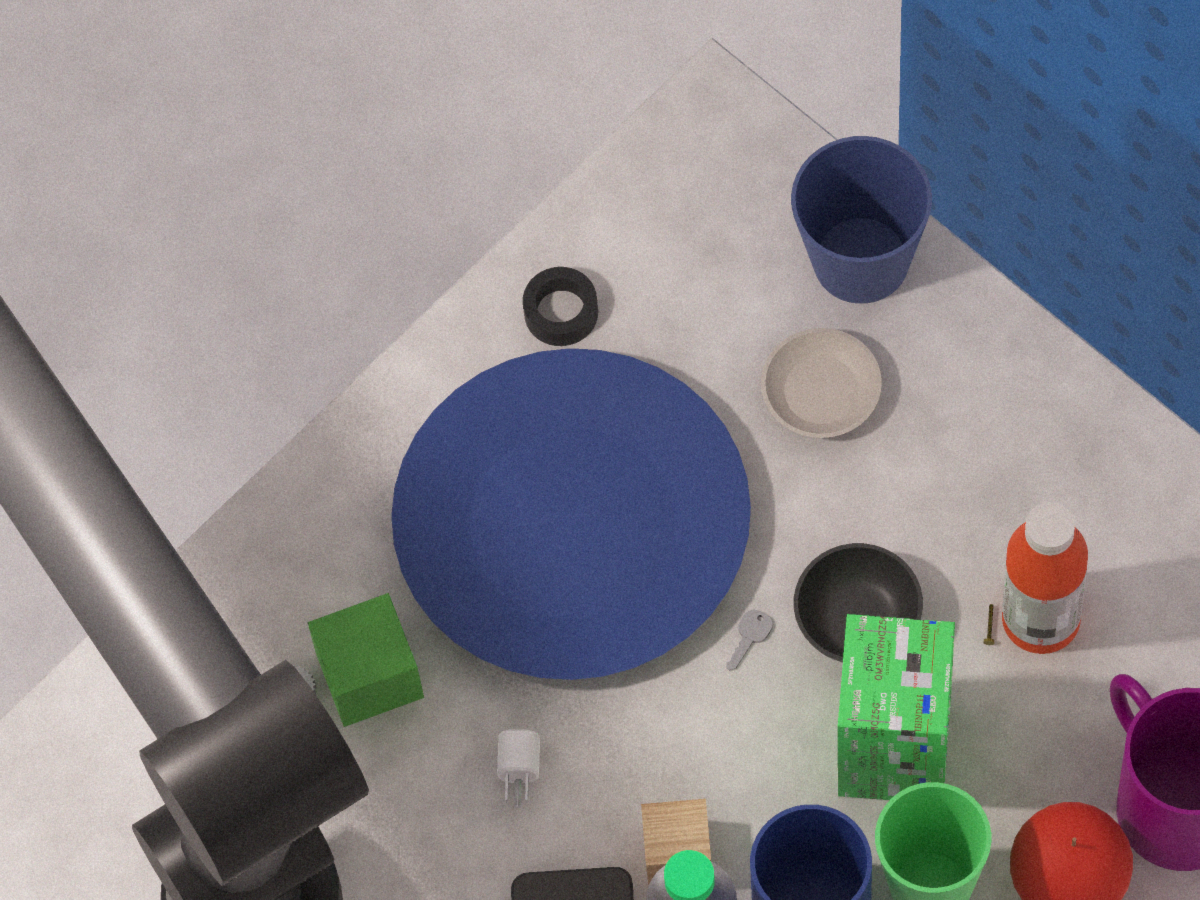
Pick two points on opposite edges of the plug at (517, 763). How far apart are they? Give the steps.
True span ≈ 4.9 cm
Opposite edges: (516, 807), (519, 730)
Span in the image = √((519 − 516)² + (807 − 730)²) = 77 px
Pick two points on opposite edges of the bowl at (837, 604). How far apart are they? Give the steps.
True span ≈ 8.0 cm
Opposite edges: (799, 626), (907, 566)
Span in the image = √((907 − 799)² + (626 − 566)²) = 124 px
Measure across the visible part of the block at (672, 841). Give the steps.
True span ≈ 4.0 cm
Opposite edges: (644, 844), (708, 839)
Span in the image = √((708 − 644)² + (844 − 839)²) = 64 px
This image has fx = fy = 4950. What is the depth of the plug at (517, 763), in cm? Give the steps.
Depth = focal length × true span ÷ span in the image = 4950 × 4.9 ÷ 77 = 315.0 cm
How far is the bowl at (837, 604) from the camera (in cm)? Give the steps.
Depth = focal length × true span ÷ span in the image = 4950 × 8.0 ÷ 124 = 319.4 cm
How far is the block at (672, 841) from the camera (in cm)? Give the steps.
Depth = focal length × true span ÷ span in the image = 4950 × 4.0 ÷ 64 = 309.4 cm
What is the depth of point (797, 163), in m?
3.311
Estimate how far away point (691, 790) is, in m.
3.136
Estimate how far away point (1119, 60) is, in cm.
342.1
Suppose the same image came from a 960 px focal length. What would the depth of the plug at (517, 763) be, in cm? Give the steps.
Depth = focal length × true span ÷ span in the image = 960 × 4.9 ÷ 77 = 61.1 cm
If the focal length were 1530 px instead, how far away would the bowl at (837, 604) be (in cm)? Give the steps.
Depth = focal length × true span ÷ span in the image = 1530 × 8.0 ÷ 124 = 98.7 cm
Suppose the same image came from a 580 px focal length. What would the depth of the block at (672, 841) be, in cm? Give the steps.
Depth = focal length × true span ÷ span in the image = 580 × 4.0 ÷ 64 = 36.2 cm
